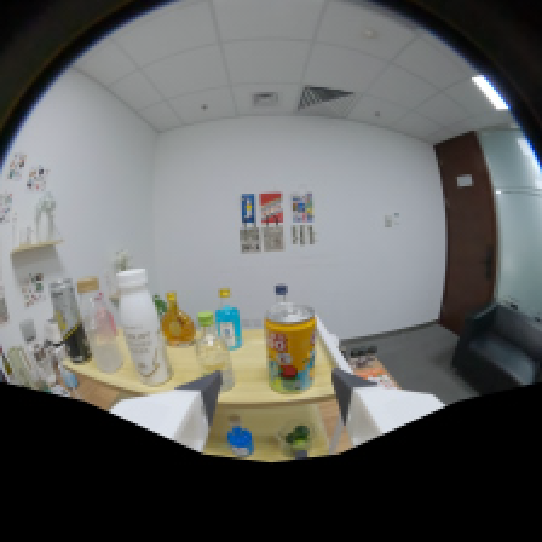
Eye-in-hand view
Prompt: blue bottle visible? Yes or no?
Response: Yes.

Prompt: Where in the image do you see a tall white bottle, and how far from the camera (in cm)? (Use "None" if it's out of view.)
Response: (141, 327), 20.4 cm

Prompt: camera to the point at (131, 119) distance pls
Give it in cm.
Response: 118.2 cm.

Prompt: Locate a yellow bottle with one point. (Use "None" if it's out of view.)
Response: (177, 327)

